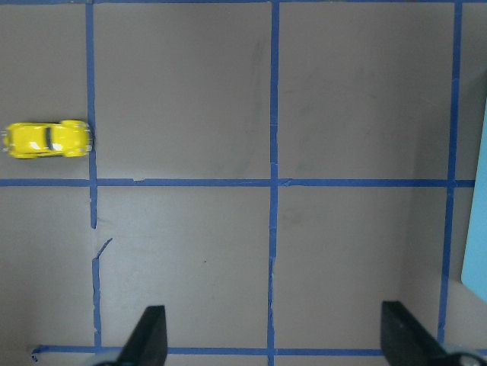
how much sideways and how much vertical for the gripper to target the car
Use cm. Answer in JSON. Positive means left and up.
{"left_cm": 29.5, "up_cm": 8.5}
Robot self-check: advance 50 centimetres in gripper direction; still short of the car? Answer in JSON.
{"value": false}
